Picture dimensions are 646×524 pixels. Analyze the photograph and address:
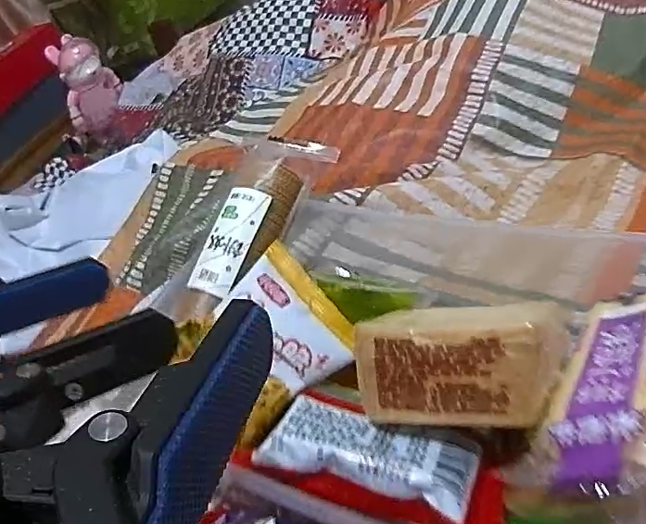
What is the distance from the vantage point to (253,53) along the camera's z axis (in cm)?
104.2

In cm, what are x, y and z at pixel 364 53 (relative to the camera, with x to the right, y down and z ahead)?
(4.2, -23.5, 61.9)

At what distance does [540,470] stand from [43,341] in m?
0.46

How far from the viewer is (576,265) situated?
9.42 inches

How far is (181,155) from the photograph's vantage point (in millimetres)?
509

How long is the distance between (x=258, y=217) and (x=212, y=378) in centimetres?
19.7

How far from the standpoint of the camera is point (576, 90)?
1.579 feet

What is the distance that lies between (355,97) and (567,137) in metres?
0.21

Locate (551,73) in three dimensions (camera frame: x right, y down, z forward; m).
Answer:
(0.213, -0.177, 0.489)

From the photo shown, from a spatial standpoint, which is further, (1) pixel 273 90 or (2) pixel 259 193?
(1) pixel 273 90

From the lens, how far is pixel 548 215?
40.1 centimetres

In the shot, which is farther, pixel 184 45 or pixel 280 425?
pixel 184 45

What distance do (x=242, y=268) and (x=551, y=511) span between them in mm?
179

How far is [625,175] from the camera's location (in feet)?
1.36

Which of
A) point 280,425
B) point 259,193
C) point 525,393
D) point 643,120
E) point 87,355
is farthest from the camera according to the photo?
point 643,120

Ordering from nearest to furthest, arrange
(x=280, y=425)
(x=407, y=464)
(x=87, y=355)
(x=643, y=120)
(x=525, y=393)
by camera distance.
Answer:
(x=87, y=355), (x=525, y=393), (x=407, y=464), (x=280, y=425), (x=643, y=120)

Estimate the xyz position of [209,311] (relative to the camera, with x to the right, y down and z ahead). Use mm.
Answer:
(-55, 25, 273)

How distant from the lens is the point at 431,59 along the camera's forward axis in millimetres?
538

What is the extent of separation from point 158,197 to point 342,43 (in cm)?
61.7

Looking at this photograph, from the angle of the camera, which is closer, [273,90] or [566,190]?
[566,190]

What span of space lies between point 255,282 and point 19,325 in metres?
0.11

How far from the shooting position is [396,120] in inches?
20.26

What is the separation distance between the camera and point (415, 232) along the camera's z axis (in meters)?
0.28
